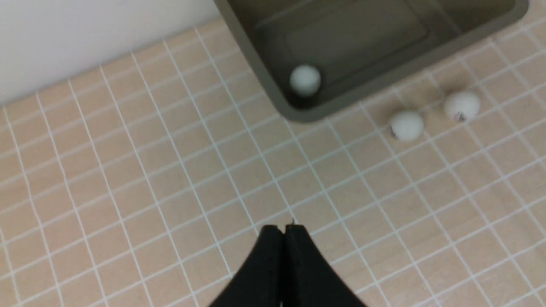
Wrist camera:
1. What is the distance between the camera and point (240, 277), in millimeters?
85
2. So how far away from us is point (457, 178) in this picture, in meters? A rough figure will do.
0.45
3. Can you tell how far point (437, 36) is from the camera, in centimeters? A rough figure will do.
51
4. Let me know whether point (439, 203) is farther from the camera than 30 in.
No.
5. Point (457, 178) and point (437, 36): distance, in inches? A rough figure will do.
8
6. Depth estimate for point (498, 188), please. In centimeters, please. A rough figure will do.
44
